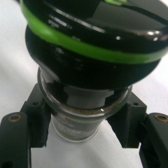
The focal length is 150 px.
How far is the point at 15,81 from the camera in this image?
148mm

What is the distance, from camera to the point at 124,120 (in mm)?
77

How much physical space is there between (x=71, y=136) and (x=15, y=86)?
3.38 inches

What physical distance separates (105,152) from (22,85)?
0.097 meters

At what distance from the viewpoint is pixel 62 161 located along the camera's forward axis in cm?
11.9

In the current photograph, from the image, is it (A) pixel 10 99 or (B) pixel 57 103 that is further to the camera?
(A) pixel 10 99

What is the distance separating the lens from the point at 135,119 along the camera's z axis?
0.245 ft

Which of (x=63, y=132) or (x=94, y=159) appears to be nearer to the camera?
(x=63, y=132)

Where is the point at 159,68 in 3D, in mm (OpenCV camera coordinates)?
(80, -16, 174)

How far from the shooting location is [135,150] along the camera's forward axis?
0.424 feet

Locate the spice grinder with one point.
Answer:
(92,70)

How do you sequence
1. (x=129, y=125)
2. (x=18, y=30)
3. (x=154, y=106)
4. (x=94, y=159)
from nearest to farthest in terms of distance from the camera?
(x=129, y=125)
(x=94, y=159)
(x=154, y=106)
(x=18, y=30)

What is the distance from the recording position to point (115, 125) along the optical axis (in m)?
0.090

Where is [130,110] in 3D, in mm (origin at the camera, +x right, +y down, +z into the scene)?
(21, 12, 73)

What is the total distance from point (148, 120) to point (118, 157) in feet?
0.236

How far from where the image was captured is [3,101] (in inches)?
5.39

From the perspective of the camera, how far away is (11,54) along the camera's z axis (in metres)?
0.164
